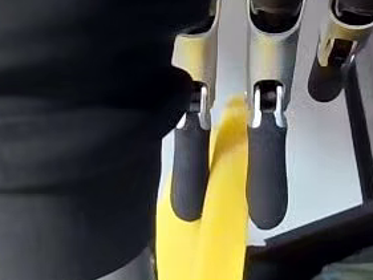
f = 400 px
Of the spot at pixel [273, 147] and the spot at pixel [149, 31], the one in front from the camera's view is the spot at pixel [149, 31].
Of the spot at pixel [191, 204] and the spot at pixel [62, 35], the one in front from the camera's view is the spot at pixel [62, 35].
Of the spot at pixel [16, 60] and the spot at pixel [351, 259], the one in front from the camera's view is the spot at pixel [16, 60].
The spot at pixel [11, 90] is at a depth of 0.047 m.
